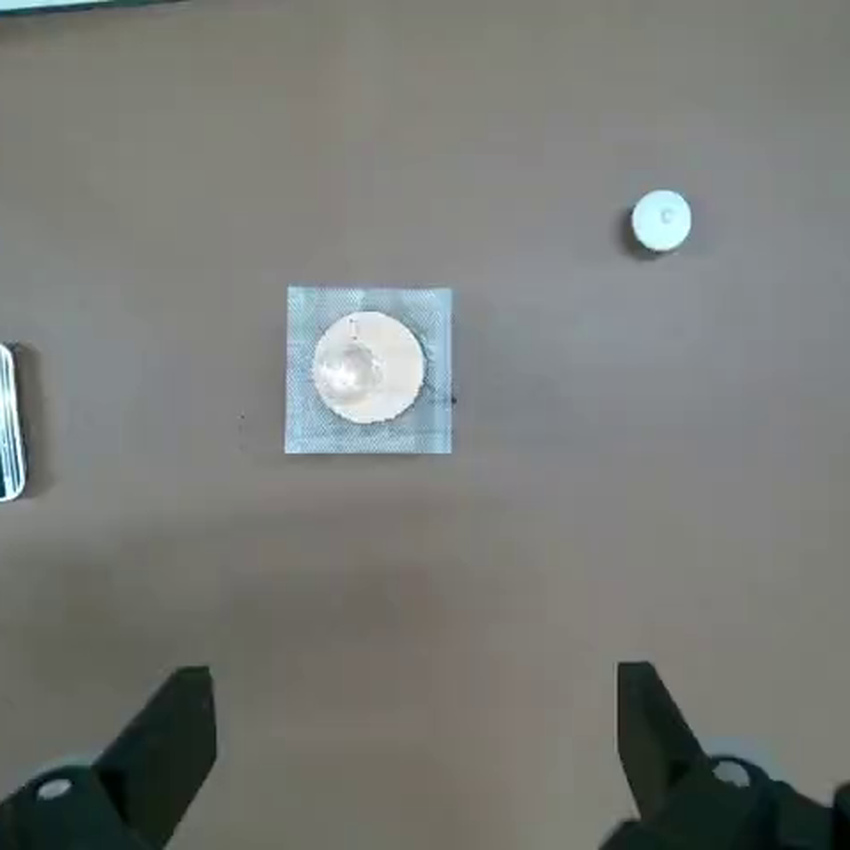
[INFO] gripper move to the square-plated grey balance at pixel x=317, y=429 (L/R, U/D, F/B): left: 10.0 centimeters, up: 1.1 centimeters and forward: 36.8 centimeters
